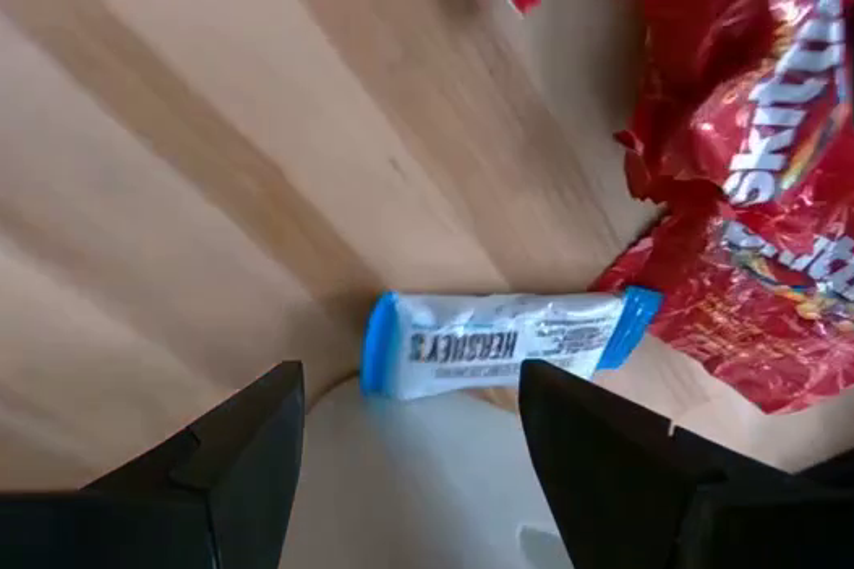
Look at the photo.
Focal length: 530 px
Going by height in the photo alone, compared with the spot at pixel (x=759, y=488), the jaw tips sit higher.
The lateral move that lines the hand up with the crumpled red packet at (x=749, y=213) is 83 mm right.
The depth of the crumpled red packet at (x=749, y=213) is 129 mm.
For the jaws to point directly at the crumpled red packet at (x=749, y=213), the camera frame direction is up.
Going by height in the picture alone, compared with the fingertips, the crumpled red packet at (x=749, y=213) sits higher.
